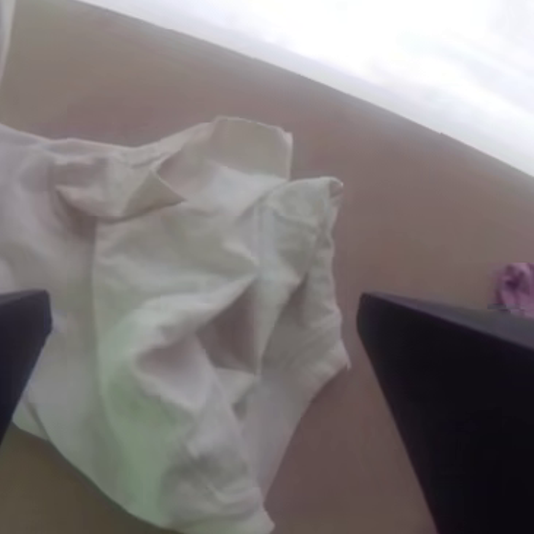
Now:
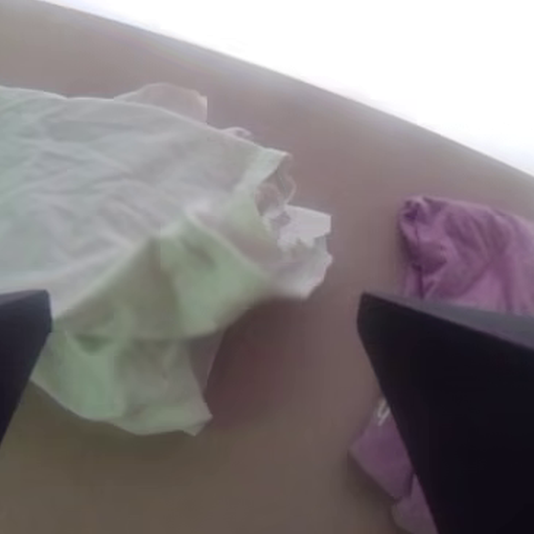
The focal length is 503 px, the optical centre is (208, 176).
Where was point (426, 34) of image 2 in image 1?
[527, 58]
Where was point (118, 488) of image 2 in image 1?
out of view
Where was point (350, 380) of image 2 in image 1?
hidden
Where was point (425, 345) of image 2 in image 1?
on the gripper
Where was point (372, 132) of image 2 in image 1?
[475, 179]
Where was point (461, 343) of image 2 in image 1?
on the gripper
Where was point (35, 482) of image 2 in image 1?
out of view
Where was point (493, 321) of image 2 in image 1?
on the gripper
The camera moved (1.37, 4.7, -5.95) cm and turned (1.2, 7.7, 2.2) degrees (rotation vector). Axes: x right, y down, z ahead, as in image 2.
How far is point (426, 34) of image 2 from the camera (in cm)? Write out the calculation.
In image 1: (527, 58)
Lens distortion: too large to triangulate
Estimated depth ≈ 61.3 cm
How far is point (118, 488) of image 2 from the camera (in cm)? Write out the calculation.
In image 1: out of view, so can't triangulate
Estimated depth ≈ 28.0 cm
